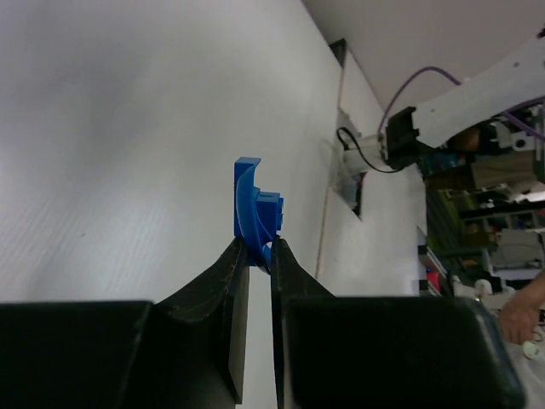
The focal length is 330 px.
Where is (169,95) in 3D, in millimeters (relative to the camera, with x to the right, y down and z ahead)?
(-111, -114, 348)

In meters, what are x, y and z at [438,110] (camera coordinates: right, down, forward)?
(0.251, -0.146, 0.512)

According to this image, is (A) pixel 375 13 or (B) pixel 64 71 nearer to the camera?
(B) pixel 64 71

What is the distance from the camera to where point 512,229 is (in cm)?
371.1

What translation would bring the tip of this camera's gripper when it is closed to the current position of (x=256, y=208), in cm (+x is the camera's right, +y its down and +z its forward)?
(-0.1, -1.7, -0.9)

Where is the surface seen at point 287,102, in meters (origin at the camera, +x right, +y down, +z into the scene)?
(0.019, -0.164, 0.534)

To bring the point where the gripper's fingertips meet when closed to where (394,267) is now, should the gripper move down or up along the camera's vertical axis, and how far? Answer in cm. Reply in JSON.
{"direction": "down", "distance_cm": 13.1}

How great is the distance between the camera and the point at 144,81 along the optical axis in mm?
324

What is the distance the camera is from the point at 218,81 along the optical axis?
0.412 m

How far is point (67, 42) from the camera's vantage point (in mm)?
272

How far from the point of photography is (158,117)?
0.331 meters

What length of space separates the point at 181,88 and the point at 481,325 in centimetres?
37.9

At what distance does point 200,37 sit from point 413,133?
0.356 meters

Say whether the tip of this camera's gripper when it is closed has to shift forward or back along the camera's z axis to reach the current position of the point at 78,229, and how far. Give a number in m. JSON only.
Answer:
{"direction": "forward", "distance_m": 0.105}

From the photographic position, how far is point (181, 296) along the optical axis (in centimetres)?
8.5

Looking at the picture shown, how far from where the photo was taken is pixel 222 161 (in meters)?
0.393

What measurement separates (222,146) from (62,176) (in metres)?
0.183

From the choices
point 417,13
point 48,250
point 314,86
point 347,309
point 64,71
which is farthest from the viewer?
point 417,13

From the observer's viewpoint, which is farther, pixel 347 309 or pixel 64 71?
pixel 64 71

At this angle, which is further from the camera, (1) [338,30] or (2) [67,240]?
(1) [338,30]

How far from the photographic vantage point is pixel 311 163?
0.560 m

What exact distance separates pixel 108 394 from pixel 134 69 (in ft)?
1.133

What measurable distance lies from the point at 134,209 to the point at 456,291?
111.9 cm

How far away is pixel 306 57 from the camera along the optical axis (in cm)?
61.7

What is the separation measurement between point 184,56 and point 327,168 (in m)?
0.319

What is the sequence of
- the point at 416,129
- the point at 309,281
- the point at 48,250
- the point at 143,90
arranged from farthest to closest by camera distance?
the point at 416,129, the point at 143,90, the point at 48,250, the point at 309,281

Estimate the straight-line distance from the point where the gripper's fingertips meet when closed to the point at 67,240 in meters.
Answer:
0.177
